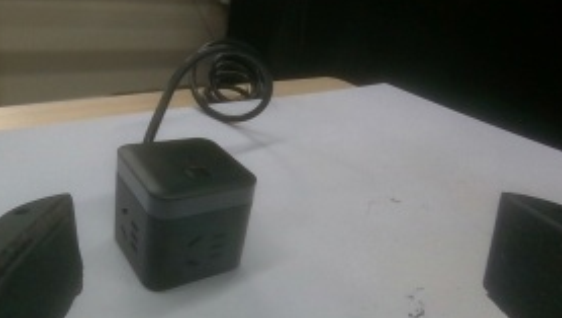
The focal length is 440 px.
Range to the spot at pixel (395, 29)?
The z-distance from the camera to the spot at pixel (395, 29) is 1.093 meters.
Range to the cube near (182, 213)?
The z-distance from the camera to the cube near (182, 213) is 0.203 meters.
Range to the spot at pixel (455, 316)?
The z-distance from the camera to the spot at pixel (455, 316) is 0.253 meters.
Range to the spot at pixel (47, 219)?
The z-distance from the camera to the spot at pixel (47, 219) is 0.069 meters.
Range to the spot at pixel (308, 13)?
The z-distance from the camera to the spot at pixel (308, 13) is 1.409 meters.
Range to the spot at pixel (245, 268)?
The z-distance from the camera to the spot at pixel (245, 268) is 0.249 meters.
